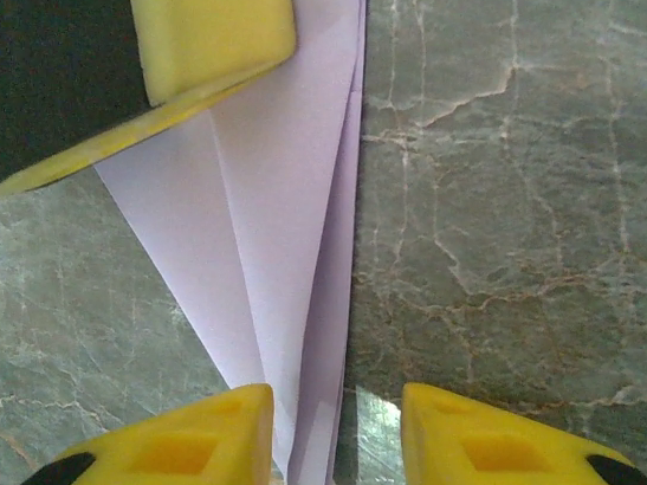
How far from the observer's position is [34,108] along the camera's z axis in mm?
62

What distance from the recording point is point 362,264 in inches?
3.86

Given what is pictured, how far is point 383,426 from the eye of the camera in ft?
0.33

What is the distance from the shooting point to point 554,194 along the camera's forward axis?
7.8 centimetres

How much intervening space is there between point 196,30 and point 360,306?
0.06 metres

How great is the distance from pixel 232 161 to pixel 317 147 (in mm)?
24

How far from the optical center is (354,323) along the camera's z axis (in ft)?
0.33

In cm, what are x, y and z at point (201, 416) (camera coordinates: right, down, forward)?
(-2.0, 2.8, 7.6)

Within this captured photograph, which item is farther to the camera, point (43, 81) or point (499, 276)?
point (499, 276)

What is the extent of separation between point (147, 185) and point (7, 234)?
0.07m

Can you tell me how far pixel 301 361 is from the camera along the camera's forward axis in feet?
0.35

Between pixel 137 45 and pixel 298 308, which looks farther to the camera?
pixel 298 308

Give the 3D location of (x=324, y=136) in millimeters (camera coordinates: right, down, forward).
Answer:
(0, -22, 97)

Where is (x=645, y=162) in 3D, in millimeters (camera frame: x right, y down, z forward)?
(51, -13, 71)

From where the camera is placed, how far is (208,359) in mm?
124

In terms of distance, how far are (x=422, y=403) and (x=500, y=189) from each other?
0.133 ft

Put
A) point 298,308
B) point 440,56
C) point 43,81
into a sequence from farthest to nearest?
point 298,308
point 440,56
point 43,81

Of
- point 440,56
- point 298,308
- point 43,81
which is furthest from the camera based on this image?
point 298,308

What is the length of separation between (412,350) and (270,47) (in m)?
0.07

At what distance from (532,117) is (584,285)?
3.0 cm

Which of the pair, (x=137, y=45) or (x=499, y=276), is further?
(x=499, y=276)

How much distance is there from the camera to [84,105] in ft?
0.21

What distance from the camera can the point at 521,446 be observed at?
0.229 ft
